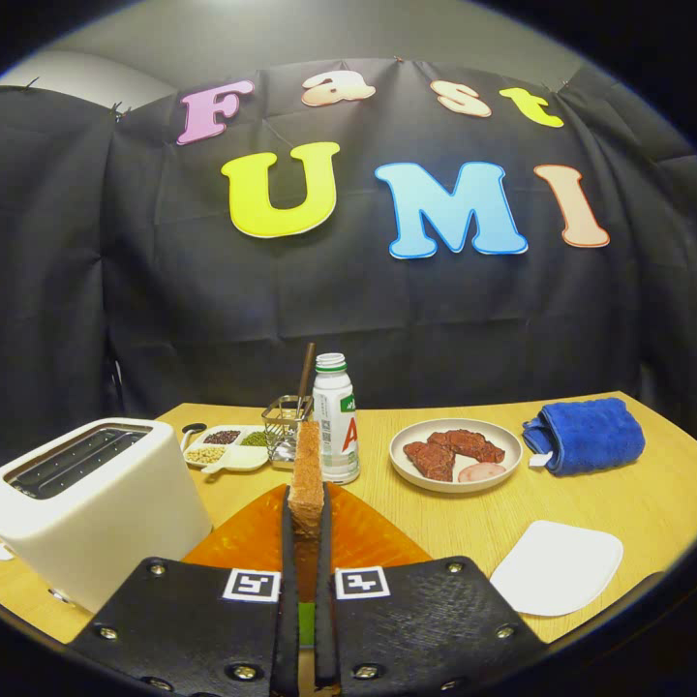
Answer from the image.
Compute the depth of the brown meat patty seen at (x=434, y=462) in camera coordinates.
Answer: approximately 41.8cm
